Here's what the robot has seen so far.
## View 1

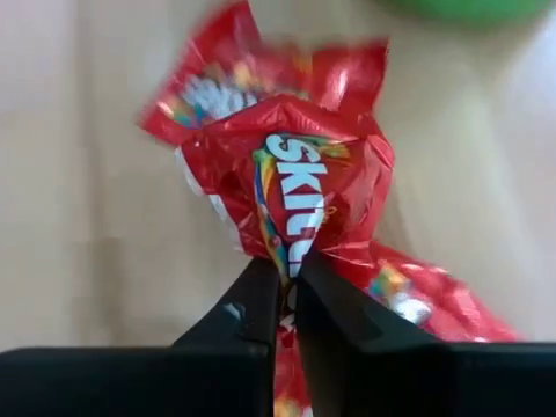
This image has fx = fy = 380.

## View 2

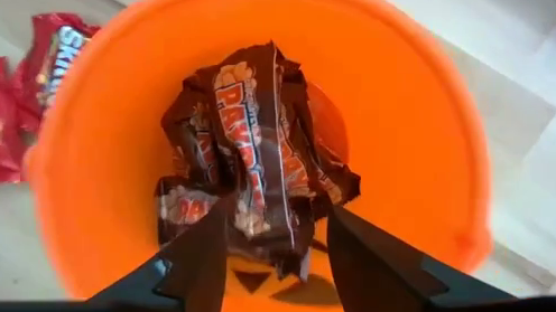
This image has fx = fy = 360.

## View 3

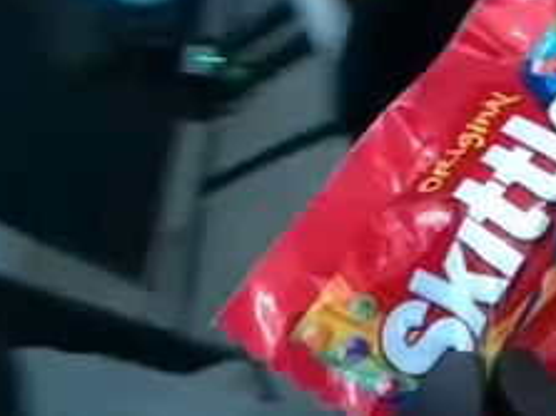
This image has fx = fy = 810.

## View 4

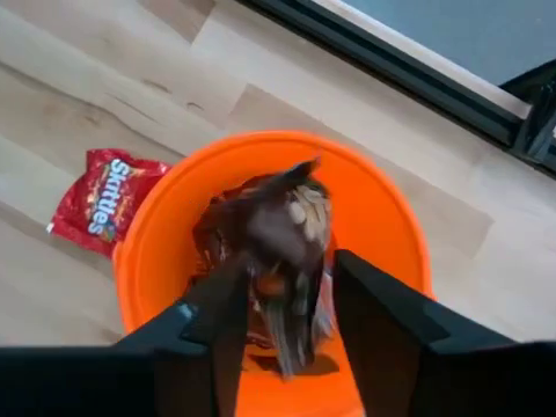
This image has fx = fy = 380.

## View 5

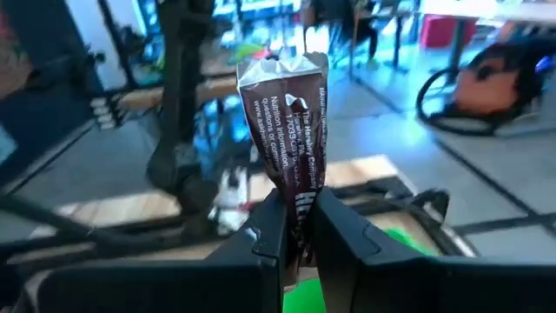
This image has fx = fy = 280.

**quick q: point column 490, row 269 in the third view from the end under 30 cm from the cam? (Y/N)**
Y

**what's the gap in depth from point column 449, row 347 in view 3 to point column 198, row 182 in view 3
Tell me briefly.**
The gap is 262.9 cm.

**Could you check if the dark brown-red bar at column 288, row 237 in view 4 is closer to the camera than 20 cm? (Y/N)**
Y

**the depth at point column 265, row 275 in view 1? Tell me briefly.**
That's 8.6 cm.

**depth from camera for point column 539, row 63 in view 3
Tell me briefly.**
I'd say 11.6 cm.

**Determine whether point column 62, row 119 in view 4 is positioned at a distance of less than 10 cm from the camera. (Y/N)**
N

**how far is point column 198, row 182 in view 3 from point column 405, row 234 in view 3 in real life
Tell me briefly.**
Close to 262.8 cm.

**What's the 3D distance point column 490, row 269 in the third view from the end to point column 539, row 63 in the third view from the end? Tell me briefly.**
About 3.2 cm apart.

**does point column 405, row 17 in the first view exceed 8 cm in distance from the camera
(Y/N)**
Y

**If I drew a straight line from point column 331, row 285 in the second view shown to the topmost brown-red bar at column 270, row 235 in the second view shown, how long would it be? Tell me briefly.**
My estimate is 4.3 cm.

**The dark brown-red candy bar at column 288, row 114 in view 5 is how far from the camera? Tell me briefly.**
It's 8.8 cm away.

